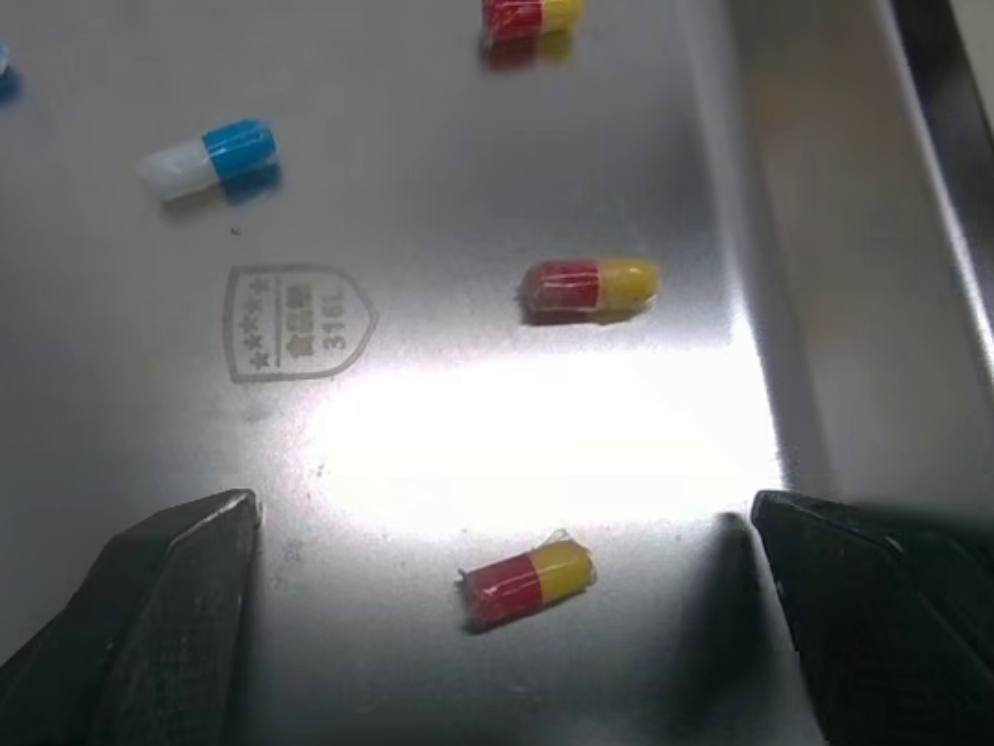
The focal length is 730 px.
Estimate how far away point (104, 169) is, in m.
0.119
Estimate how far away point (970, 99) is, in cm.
9.3
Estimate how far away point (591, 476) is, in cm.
10.8
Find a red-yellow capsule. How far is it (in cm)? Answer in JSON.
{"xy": [528, 578], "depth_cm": 9.8}
